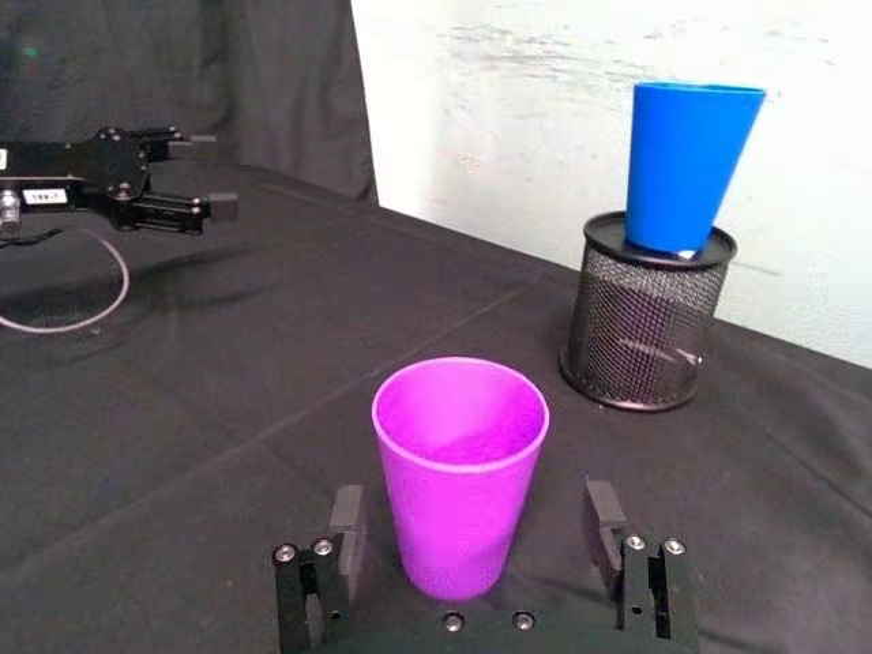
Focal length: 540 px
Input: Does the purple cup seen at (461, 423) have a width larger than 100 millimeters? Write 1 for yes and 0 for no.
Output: 0
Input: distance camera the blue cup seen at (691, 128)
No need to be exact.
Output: 255 millimeters
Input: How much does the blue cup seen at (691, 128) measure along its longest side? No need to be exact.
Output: 83 millimeters
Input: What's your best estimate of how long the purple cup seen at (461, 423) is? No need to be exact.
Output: 93 millimeters
